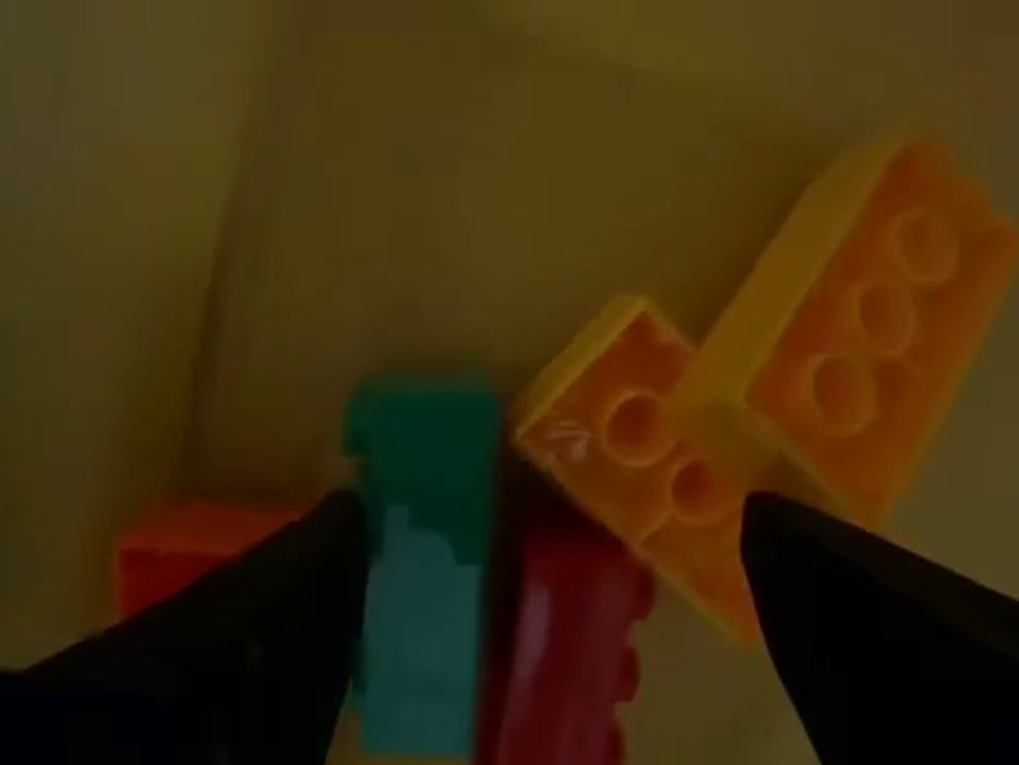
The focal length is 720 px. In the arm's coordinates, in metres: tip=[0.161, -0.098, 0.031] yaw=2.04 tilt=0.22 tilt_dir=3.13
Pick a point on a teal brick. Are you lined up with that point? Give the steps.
Teal brick: at (421, 557)
Where the gripper would land: (547, 500)
Gap right in the image ≈ -0.021 m
Gap up in the image ≈ -0.005 m
Image right, in the arm's axes = (cos(yaw), sin(yaw)) = (cos(2.04), sin(2.04)) = (-0.452, 0.892)
Image up, in the arm's axes = (-sin(yaw), cos(yaw)) = (-0.892, -0.452)
Move = gap right × image right + gap up × image up = -0.021 × (-0.452, 0.892) + (-0.005) × (-0.892, -0.452) = (0.014, -0.016) m
Target = tip + move = (0.161, -0.098) + (0.014, -0.016) = (0.175, -0.114) m
Distance to move = √(0.014² + (-0.016)²) = 0.021 m
Lined up (within 0.02 m)? 0.021 ≥ 0.02, so no
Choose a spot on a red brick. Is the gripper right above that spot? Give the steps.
Red brick: at (565, 646)
Where the gripper would land: (547, 500)
Gap right in the image ≈ 0.002 m
Gap up in the image ≈ -0.023 m
Image right, in the arm's axes = (cos(yaw), sin(yaw)) = (cos(2.04), sin(2.04)) = (-0.452, 0.892)
Image up, in the arm's axes = (-sin(yaw), cos(yaw)) = (-0.892, -0.452)
Move = gap right × image right + gap up × image up = 0.002 × (-0.452, 0.892) + (-0.023) × (-0.892, -0.452) = (0.020, 0.012) m
Target = tip + move = (0.161, -0.098) + (0.020, 0.012) = (0.181, -0.086) m
Distance to move = √(0.020² + 0.012²) = 0.023 m
Lined up (within 0.02 m)? 0.023 ≥ 0.02, so no
